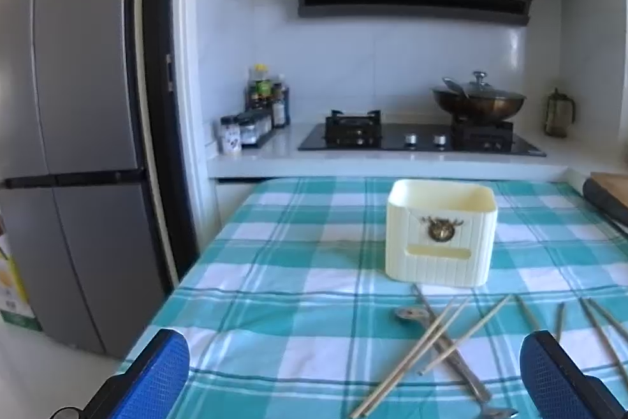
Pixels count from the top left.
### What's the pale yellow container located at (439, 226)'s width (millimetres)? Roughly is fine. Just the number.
157

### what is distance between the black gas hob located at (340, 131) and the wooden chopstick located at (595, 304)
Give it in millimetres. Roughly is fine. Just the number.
927

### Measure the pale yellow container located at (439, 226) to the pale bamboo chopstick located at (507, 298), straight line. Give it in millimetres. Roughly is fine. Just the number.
151

